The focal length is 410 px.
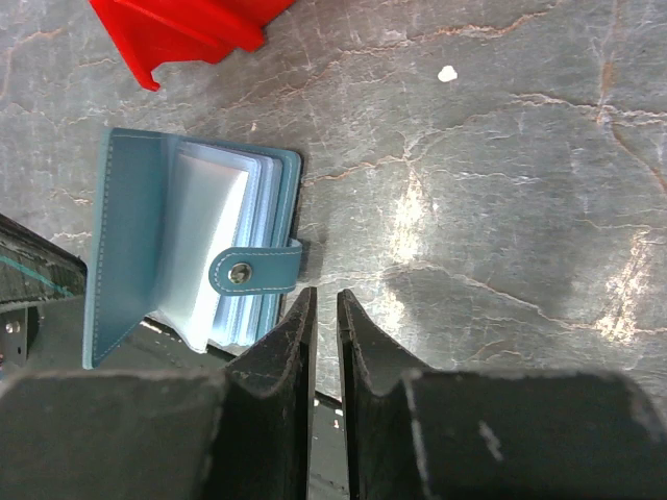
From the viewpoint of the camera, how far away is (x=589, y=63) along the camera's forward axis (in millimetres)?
137

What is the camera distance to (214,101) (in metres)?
0.222

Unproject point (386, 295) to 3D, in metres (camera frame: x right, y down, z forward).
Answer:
(0.024, 0.019, 0.180)

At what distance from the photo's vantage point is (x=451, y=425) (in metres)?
0.031

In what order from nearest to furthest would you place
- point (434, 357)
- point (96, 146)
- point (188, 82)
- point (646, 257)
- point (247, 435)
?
point (247, 435), point (646, 257), point (434, 357), point (188, 82), point (96, 146)

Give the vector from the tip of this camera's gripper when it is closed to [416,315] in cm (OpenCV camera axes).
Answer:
(3.8, 0.9, 2.4)

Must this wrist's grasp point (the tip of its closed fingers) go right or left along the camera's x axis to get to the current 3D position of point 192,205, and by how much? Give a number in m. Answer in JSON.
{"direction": "left", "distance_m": 0.063}

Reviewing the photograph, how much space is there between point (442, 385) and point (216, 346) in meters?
0.219

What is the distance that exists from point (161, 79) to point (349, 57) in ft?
0.416

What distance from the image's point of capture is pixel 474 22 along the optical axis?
0.154 metres

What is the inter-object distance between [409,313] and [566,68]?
10.8 centimetres

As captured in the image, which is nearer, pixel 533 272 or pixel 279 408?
pixel 279 408

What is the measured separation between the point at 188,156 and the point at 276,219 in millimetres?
52

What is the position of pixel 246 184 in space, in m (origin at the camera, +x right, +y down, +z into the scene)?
(-0.037, -0.029, 0.179)

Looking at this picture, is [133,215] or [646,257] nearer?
[646,257]

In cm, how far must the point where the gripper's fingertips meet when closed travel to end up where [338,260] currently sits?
4.3

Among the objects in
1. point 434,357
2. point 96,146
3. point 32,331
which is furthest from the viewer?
point 32,331

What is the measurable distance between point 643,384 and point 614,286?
3.4cm

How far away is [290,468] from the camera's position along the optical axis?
6.3 centimetres

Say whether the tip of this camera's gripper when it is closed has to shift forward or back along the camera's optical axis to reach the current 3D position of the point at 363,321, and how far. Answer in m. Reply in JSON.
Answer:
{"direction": "back", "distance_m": 0.038}

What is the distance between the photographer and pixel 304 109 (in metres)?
0.194

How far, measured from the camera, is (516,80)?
14.8cm

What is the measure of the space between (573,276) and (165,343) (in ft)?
0.743

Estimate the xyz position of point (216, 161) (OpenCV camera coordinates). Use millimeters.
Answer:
(-53, -41, 187)

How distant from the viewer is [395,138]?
0.172 m

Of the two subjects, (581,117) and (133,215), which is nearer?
(581,117)

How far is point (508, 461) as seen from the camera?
30 mm
